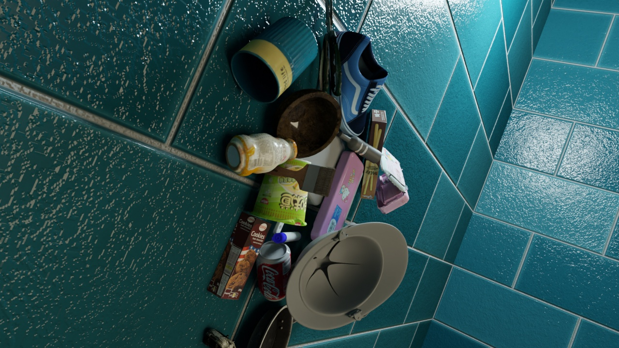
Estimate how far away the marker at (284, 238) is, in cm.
84.3
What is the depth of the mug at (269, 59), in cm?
64.7
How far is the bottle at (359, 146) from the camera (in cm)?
93.6
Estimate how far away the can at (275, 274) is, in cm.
83.0
